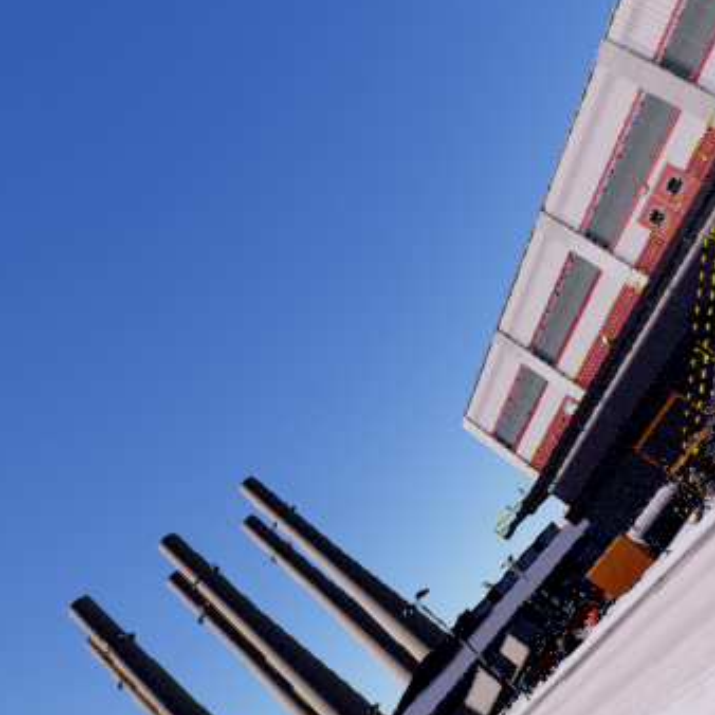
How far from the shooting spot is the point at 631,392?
117 feet

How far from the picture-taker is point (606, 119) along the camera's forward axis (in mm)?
30920

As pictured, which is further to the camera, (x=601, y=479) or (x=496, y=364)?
(x=496, y=364)

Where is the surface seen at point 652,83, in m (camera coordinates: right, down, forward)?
(12.33, -10.99, 28.72)

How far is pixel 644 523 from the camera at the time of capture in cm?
3304

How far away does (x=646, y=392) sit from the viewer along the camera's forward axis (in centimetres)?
3343

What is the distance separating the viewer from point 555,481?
4270 cm

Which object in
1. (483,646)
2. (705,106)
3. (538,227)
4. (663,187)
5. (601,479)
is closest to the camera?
(705,106)

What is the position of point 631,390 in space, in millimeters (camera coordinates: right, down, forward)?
(15123, 1885, 35643)

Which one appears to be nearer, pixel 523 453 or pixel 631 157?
pixel 631 157

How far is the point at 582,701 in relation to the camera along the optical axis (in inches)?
843

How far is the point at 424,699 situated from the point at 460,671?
5120 millimetres

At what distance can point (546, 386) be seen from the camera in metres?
39.8

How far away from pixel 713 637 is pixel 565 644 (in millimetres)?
27635

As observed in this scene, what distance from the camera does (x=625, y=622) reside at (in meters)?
26.5

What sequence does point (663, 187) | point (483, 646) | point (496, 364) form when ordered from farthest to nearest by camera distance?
1. point (483, 646)
2. point (496, 364)
3. point (663, 187)

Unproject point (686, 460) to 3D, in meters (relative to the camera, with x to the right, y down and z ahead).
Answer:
(18.01, 5.60, 34.57)

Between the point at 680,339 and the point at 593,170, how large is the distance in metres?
9.10

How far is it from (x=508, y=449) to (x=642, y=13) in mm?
25448

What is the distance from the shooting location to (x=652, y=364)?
34077 millimetres

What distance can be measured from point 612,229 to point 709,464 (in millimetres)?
15846

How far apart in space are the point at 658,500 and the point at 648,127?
1837 centimetres
